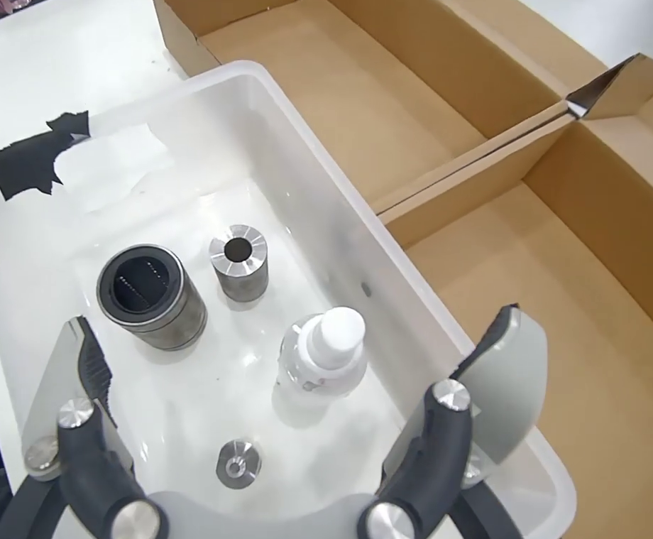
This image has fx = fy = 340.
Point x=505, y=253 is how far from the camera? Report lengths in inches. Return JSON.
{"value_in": 11.7}
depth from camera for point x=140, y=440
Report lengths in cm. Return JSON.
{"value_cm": 20.6}
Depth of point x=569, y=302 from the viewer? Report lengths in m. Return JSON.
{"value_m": 0.285}
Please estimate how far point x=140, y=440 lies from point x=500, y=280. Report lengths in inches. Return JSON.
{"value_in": 11.6}
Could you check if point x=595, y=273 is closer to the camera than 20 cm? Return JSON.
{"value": false}
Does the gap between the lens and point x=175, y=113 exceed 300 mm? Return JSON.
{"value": false}
